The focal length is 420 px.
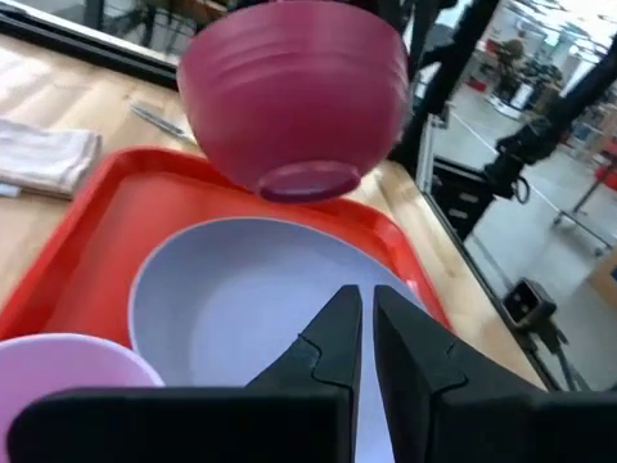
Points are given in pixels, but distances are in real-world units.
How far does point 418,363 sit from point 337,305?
0.029m

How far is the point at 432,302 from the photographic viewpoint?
43.1 cm

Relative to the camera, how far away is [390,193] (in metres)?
0.684

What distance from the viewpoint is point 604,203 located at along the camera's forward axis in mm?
3773

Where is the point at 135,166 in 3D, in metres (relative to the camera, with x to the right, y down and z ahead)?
(-0.186, -0.070, 0.461)

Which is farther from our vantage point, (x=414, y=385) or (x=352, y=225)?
(x=352, y=225)

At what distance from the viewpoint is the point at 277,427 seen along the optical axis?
0.035 m

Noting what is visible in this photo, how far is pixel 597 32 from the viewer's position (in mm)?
4224

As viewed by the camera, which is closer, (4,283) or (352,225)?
(4,283)

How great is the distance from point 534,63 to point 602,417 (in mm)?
5519

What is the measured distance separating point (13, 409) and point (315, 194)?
0.573 ft

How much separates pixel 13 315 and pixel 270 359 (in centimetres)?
16.6

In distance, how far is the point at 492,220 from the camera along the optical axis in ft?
10.772

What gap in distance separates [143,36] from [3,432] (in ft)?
9.017

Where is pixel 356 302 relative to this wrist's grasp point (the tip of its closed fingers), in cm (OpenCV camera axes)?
(-0.6, -0.4, -1.7)

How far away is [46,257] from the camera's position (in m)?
0.301

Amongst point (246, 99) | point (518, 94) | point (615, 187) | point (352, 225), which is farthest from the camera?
point (518, 94)

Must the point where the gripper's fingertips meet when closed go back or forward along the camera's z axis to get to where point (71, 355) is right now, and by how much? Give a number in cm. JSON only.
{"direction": "forward", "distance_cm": 6.8}

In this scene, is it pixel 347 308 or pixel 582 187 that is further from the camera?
pixel 582 187

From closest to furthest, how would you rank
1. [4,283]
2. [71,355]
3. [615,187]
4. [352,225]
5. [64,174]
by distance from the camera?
1. [71,355]
2. [4,283]
3. [64,174]
4. [352,225]
5. [615,187]

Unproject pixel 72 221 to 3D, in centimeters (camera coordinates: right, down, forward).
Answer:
(-18.7, -0.8, 34.0)

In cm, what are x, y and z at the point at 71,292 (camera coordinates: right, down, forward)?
(-17.0, 4.4, 30.8)

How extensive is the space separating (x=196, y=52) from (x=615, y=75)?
717 millimetres

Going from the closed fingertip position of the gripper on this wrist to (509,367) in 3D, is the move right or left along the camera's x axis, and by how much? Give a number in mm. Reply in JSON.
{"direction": "right", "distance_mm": 192}

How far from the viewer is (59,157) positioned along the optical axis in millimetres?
420

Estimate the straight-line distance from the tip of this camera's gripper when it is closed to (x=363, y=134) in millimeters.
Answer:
142

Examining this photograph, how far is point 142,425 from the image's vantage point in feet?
0.118
